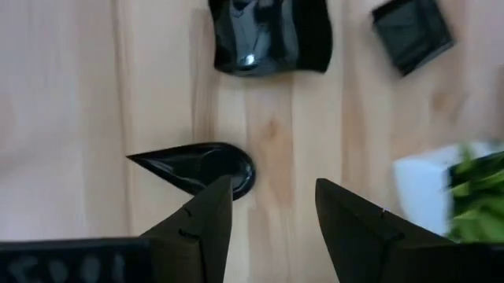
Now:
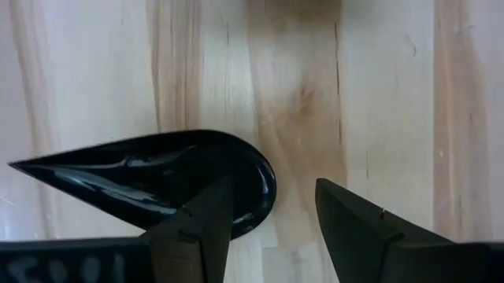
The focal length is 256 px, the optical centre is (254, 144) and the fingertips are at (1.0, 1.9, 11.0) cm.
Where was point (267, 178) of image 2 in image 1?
[250, 170]
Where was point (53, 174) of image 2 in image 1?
[148, 163]
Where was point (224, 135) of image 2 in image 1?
[229, 146]
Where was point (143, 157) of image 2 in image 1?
[188, 156]
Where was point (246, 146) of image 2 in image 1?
[241, 152]
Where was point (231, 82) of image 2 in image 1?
[234, 117]
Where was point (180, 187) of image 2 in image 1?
[207, 172]
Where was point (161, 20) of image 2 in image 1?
[198, 81]
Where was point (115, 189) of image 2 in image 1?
[175, 170]
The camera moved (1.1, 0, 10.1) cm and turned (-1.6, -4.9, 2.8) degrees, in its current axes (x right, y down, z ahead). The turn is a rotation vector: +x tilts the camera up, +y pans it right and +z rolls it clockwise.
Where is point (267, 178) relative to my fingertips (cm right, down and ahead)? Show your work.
In image 1: (250, 170)
Lens distortion: small, but there's too little parallax to triangulate reliably
Estimated depth ≈ 11.2 cm
Right of the camera = (x − centre x) × depth / focal length = (267 − 254) × 11.2 / 256 = 0.6 cm
Down from the camera = (y − centre y) × depth / focal length = (178 − 144) × 11.2 / 256 = 1.5 cm
From the fingertips = (right, down, depth) − fingertips = (0.6, 1.5, 11.2) − (1.0, 1.9, 11.0) = (-0.4, -0.4, 0.2) cm
Between the fingers? yes
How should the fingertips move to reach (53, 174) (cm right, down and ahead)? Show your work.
In image 1: (148, 163)
Lens distortion: small
With the camera's turn undone = (148, 163) rotated by (1.6, 4.9, -2.8) degrees = (174, 160)
Parallax in x = 174 − 53 = 121 px
Pixels from centre = 174 − 254 = -80 px
Depth = (focal length × move right − pixels from centre × move ahead) / parallax = (256 × 1.1 − (-80) × 10.1) / 121 = (281.6 − (-808)) / 121 = 1089.6 / 121 = 9.0 cm
Right of the camera = (x − centre x) × depth / focal length = (53 − 254) × 9.0 / 256 = -7.1 cm
Down from the camera = (y − centre y) × depth / focal length = (174 − 144) × 9.0 / 256 = 1.1 cm
From the fingertips = (right, down, depth) − fingertips = (-7.1, 1.1, 9.0) − (1.0, 1.9, 11.0) = (-8.1, -0.8, -2.0) cm
Between the fingers? no
